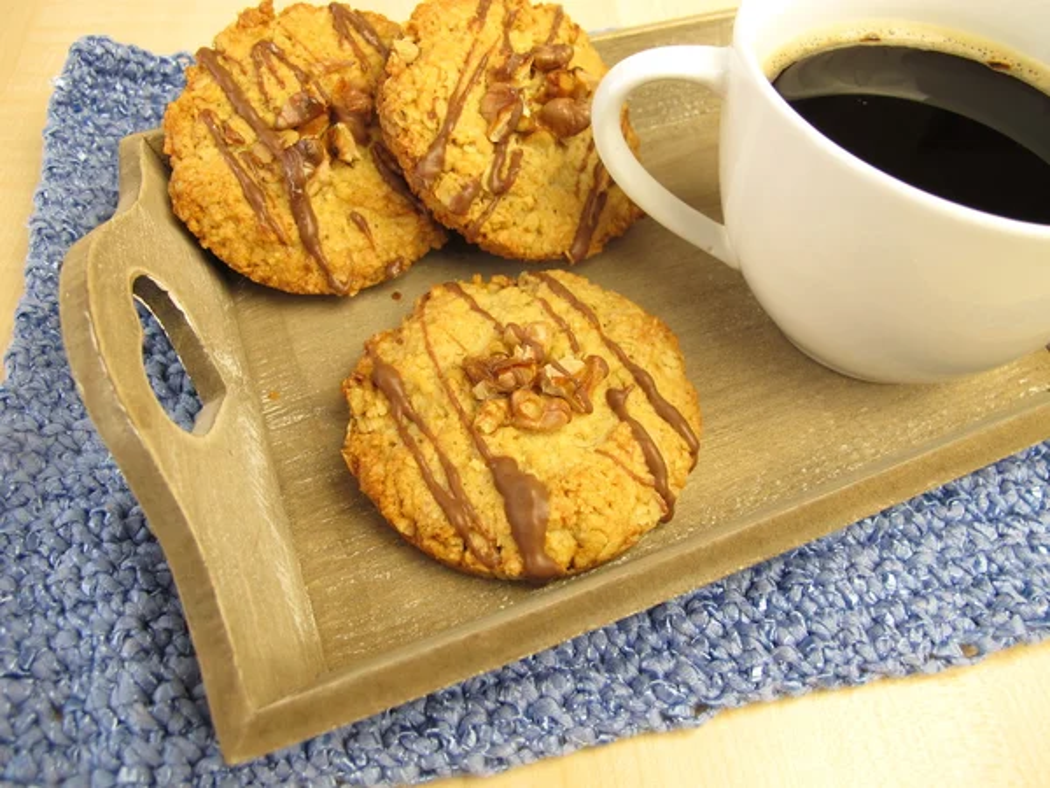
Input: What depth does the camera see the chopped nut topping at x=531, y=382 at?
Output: about 29.1 cm
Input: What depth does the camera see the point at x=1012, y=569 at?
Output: about 30.4 cm
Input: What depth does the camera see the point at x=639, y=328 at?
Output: about 31.0 cm
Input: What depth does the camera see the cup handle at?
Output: about 31.7 cm
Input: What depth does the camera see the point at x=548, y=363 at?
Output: about 29.7 cm
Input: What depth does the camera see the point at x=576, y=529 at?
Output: about 28.0 cm
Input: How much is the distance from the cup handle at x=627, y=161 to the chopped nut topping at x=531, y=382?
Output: about 6.0 cm
